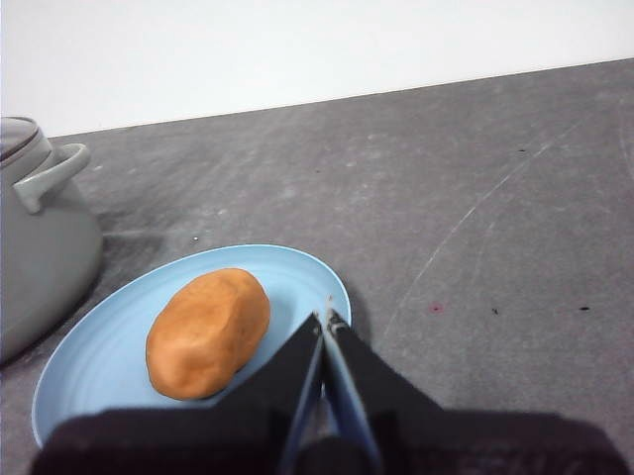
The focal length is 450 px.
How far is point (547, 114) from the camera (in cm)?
54.2
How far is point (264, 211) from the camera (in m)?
0.471
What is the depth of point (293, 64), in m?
0.755
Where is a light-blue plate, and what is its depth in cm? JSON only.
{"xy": [95, 371], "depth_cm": 30.1}
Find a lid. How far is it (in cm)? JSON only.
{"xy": [18, 131], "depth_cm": 36.4}
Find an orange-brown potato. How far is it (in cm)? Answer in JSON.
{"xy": [210, 329], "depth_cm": 24.7}
